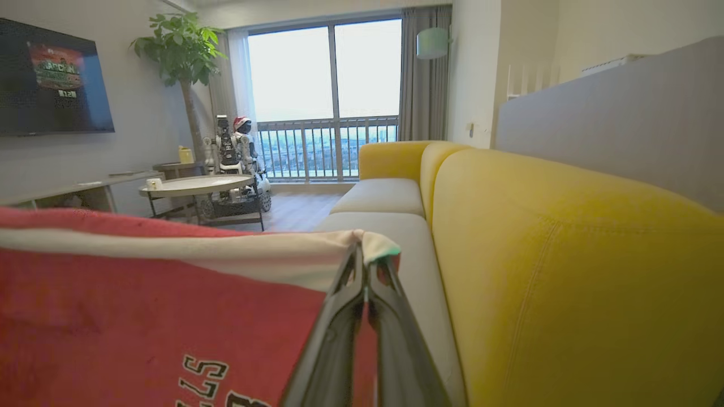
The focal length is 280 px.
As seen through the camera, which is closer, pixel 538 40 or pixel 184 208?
pixel 538 40

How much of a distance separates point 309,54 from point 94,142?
8.556 feet

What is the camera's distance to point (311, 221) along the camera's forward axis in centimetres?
266.3

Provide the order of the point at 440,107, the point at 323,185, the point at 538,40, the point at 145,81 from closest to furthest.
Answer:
the point at 538,40 → the point at 145,81 → the point at 440,107 → the point at 323,185

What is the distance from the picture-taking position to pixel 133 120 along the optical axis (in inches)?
101.28

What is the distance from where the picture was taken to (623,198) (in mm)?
333

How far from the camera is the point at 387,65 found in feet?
11.520

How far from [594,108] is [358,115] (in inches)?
132.20

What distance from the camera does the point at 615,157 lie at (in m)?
0.619

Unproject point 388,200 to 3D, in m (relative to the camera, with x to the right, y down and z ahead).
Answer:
(0.169, -0.167, 1.785)

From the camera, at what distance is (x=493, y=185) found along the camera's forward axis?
0.615 m

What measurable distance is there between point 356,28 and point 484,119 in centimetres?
269.0

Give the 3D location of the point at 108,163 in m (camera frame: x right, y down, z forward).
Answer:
(-2.207, -0.549, 2.356)

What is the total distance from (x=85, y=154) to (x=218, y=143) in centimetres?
101.6

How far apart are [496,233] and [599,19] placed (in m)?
1.206

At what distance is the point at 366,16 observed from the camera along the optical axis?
3.343 m

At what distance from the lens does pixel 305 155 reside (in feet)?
13.186

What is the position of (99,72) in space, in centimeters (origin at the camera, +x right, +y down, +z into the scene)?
(-218.8, -128.3, 220.5)

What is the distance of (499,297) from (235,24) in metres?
4.285

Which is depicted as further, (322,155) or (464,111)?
(322,155)

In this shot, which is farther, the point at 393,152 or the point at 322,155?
the point at 322,155

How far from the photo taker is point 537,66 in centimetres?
137.0

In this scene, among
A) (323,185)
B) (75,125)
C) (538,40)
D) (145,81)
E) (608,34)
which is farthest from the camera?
(323,185)
